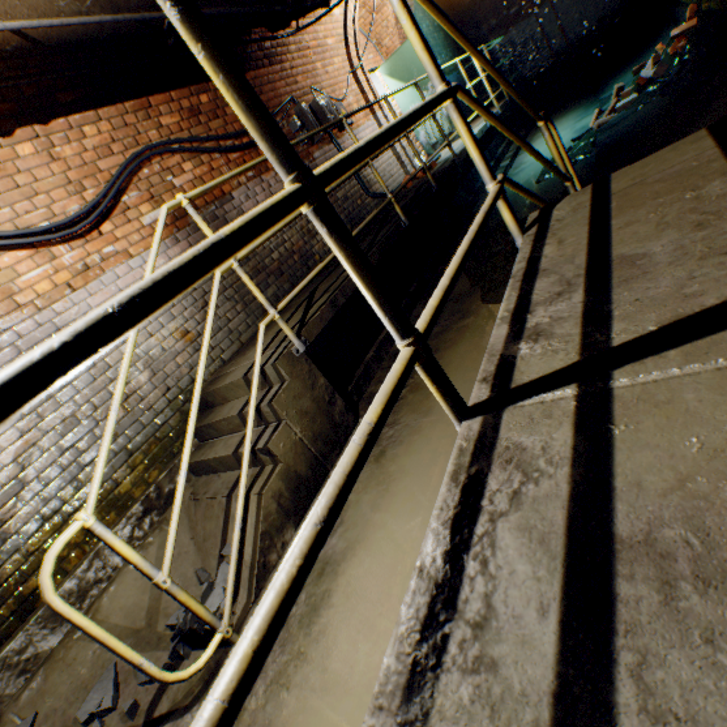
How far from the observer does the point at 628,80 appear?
24.8 ft

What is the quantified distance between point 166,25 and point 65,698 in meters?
5.04

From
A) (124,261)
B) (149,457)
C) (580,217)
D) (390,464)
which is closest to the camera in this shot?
(580,217)

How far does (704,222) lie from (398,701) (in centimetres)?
144

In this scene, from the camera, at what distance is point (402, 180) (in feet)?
26.7

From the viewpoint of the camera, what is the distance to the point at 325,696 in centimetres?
187

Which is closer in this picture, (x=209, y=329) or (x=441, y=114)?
(x=209, y=329)

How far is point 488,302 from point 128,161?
369 cm

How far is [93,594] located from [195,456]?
45.5 inches

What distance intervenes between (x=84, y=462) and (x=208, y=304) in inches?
73.3

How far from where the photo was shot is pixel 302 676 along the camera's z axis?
2015 mm

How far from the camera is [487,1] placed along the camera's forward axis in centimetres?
1271

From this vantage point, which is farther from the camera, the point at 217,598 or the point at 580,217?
the point at 217,598

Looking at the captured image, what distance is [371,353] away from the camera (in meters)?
4.06

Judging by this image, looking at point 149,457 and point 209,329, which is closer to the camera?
point 209,329

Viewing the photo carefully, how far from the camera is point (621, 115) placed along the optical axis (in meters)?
6.05

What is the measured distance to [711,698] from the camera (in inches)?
19.1

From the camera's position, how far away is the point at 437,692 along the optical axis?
0.65 m

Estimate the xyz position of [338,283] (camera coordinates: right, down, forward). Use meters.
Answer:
(-0.24, -0.76, 3.98)

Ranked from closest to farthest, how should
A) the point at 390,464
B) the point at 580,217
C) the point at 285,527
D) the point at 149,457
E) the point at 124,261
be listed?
the point at 580,217 < the point at 285,527 < the point at 390,464 < the point at 149,457 < the point at 124,261

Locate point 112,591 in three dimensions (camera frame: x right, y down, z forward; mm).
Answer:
(-1765, 1603, 2888)

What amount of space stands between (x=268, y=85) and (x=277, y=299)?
3.12 metres

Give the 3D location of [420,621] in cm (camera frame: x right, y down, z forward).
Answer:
(10, 47, 76)
